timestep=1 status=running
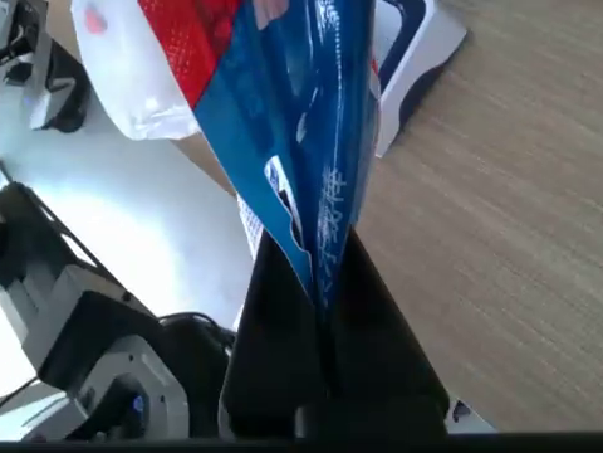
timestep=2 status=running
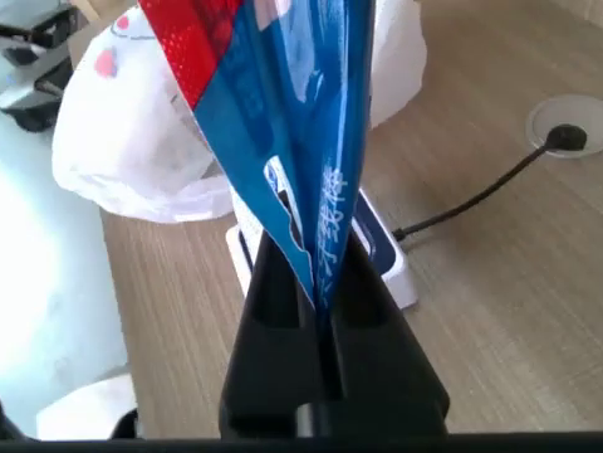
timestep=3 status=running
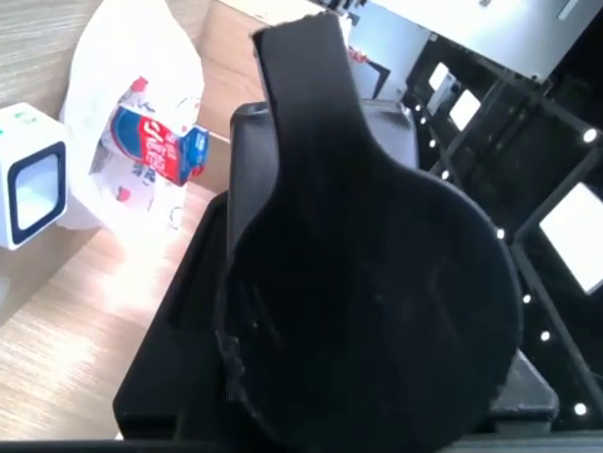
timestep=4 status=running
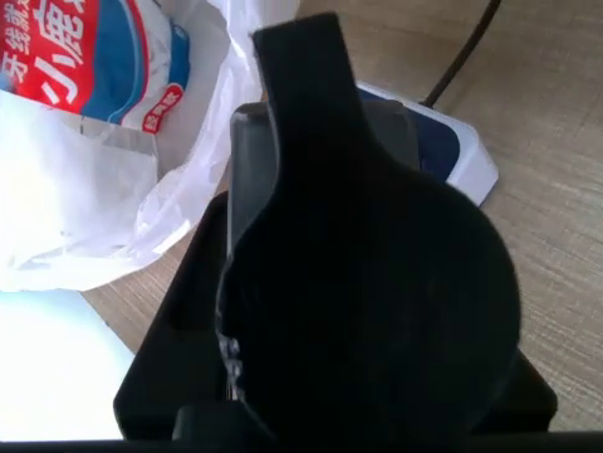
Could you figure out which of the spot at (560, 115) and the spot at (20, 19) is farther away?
the spot at (20, 19)

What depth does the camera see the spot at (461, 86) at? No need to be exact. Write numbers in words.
twenty-one centimetres

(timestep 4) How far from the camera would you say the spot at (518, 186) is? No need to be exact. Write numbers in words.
nineteen centimetres

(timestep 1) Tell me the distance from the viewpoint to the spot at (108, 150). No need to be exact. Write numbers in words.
one hundred eighty-six centimetres

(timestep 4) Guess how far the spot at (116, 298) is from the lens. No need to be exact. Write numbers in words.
twenty-nine centimetres

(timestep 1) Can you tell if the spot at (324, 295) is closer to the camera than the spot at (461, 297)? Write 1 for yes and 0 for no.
1

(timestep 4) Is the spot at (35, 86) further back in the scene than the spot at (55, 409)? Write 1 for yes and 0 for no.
0

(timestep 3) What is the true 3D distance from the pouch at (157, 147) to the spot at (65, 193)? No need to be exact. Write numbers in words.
seventeen centimetres

